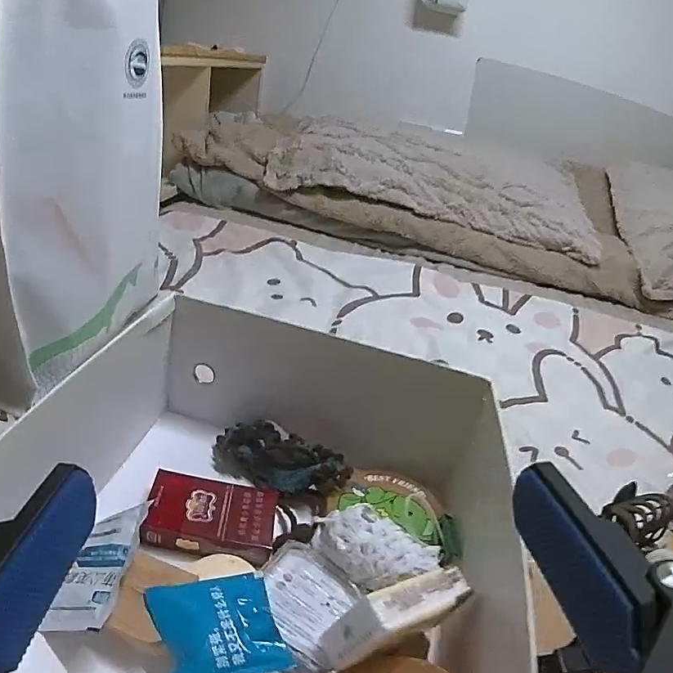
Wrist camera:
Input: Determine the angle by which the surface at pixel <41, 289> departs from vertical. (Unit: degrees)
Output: Roughly 6°
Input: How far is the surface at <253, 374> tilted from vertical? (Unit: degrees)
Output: Roughly 9°
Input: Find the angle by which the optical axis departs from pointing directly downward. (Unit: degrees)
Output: Roughly 58°
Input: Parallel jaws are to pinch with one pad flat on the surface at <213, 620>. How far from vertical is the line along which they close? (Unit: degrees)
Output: Roughly 7°
